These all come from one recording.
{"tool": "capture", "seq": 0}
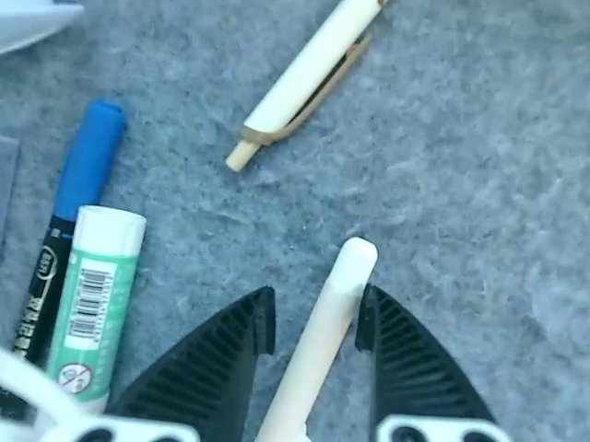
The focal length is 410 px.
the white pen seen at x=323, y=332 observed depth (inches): 5.1
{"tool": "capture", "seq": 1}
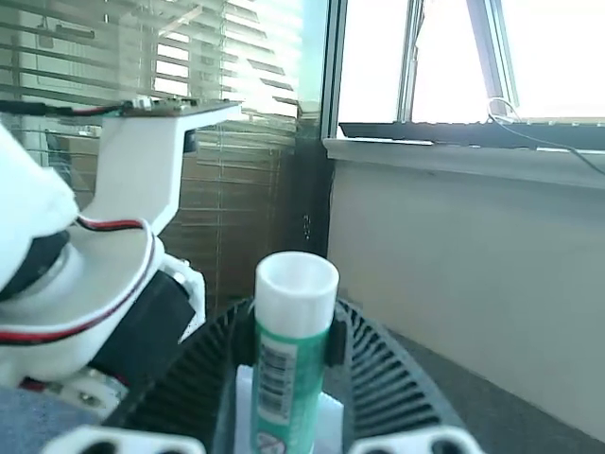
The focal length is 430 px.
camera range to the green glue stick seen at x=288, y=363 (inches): 4.4
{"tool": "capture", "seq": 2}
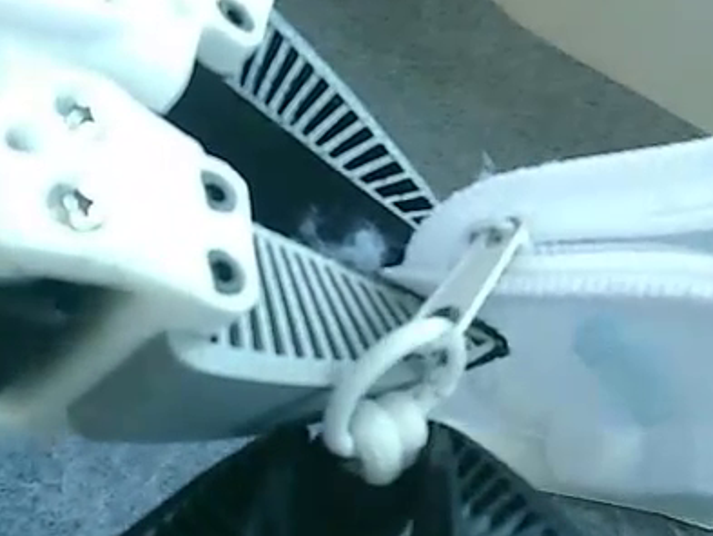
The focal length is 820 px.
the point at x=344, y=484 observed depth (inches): 4.5
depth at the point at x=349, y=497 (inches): 4.5
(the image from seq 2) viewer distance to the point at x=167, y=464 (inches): 11.6
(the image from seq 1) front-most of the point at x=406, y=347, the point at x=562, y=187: point at x=562, y=187
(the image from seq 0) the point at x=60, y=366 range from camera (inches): 5.0
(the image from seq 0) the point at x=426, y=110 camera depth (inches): 5.1
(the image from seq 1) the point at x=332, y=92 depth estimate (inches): 27.5
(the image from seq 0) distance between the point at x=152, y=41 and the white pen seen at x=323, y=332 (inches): 4.4
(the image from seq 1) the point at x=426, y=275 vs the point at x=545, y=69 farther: point at x=545, y=69
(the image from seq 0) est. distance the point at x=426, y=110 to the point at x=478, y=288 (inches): 2.3
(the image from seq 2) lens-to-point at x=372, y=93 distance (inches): 22.5
